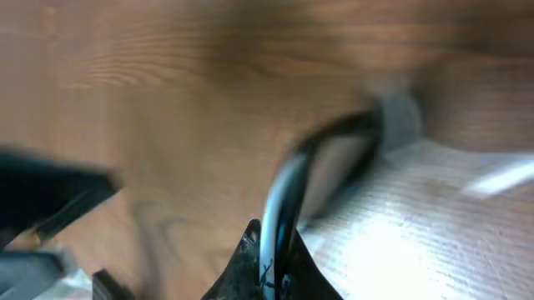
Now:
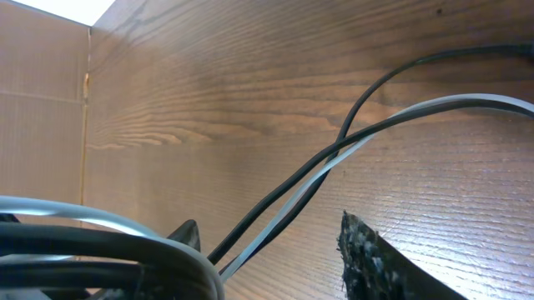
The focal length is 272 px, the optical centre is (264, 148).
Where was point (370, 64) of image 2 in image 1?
[287, 21]
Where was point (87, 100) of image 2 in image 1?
[54, 37]
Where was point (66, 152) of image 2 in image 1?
[35, 88]
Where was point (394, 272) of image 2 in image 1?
on the gripper
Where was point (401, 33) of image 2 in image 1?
out of view
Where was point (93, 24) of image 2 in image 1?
out of view
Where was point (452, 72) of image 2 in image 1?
[340, 34]
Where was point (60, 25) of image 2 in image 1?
out of view
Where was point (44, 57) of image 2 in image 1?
out of view
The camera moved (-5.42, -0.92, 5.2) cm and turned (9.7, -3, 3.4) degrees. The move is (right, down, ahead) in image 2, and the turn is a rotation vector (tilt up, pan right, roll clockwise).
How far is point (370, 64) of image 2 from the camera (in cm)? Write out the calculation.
Same point in image 1: (287, 21)
Lens distortion: small
Corrected for the turn = (287, 21) rotated by (-9.7, 3, -3.4) degrees = (294, 72)
Disparity in x = 294 - 370 = -76 px
Pixels from centre = 294 - 264 = 30 px
Depth = (focal length × move right - pixels from centre × move ahead) / disparity = (272 × (-5.42) - 30 × 5.2) / (-76) = (-1474.24 - 156) / (-76) = -1630.24 / (-76) = 21.5 cm
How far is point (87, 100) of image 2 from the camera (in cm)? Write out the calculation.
Same point in image 1: (54, 37)
Lens distortion: small
Corrected for the turn = (54, 37) rotated by (-9.7, 3, -3.4) degrees = (81, 102)
Disparity in x = 81 - 87 = -6 px, too small to triangulate
Depth ≈ 75.6 cm
